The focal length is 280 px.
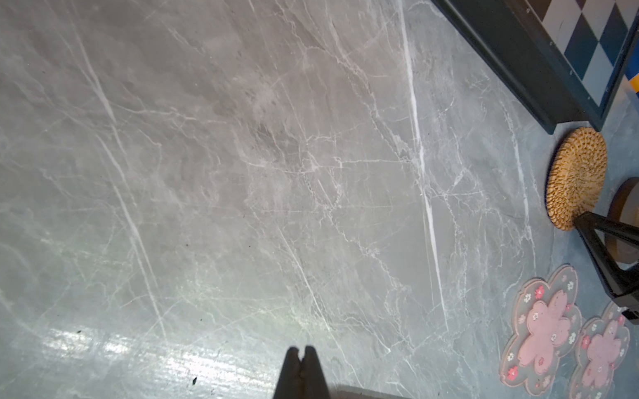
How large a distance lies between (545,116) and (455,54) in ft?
0.430

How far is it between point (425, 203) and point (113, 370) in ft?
0.797

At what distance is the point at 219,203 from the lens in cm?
16.7

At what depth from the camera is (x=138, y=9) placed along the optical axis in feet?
0.452

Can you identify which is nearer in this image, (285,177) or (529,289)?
(285,177)

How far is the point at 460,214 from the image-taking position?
26.1 cm

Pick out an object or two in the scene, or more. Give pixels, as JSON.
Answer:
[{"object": "round dark brown wooden coaster", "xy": [635, 214]}]

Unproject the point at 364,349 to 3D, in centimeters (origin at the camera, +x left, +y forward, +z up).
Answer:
(-3.7, 23.2, -11.7)

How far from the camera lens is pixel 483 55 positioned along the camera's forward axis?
24.4 centimetres

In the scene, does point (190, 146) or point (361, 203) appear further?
point (361, 203)

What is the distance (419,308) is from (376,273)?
0.061 m

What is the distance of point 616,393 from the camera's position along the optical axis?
47.4 cm

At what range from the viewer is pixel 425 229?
0.244m

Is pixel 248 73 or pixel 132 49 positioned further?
pixel 248 73

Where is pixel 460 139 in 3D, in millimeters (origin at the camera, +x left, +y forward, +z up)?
(-121, 249, 48)

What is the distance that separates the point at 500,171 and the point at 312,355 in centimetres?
26.8

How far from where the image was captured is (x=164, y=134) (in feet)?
0.490

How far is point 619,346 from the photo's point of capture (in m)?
0.447
